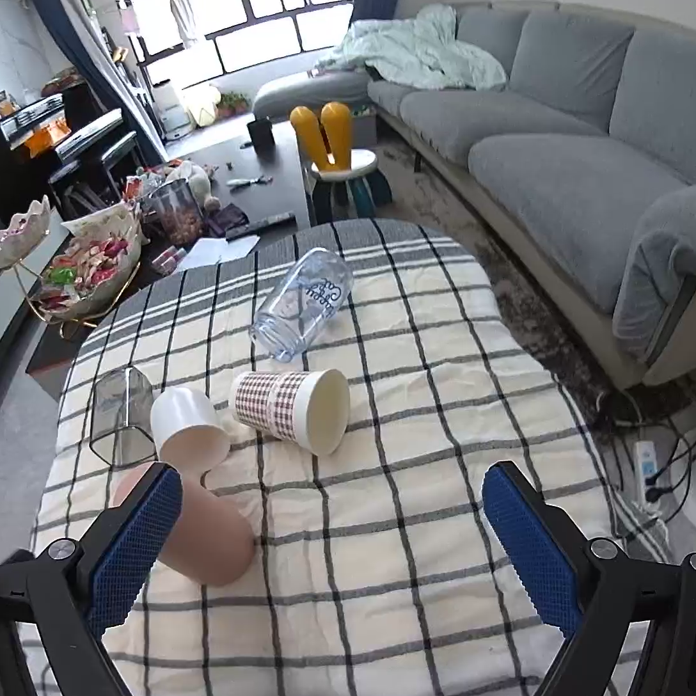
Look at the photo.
(1) If the patterned paper cup at (299,407) is dragged toward the white cup at (189,438), which side of the patterned paper cup at (299,407) leads, right or left?
Solution: Left.
(2) Which of the white cup at (189,438) or the patterned paper cup at (299,407) would a right-to-left scan of the image pass over first?
Solution: The patterned paper cup.
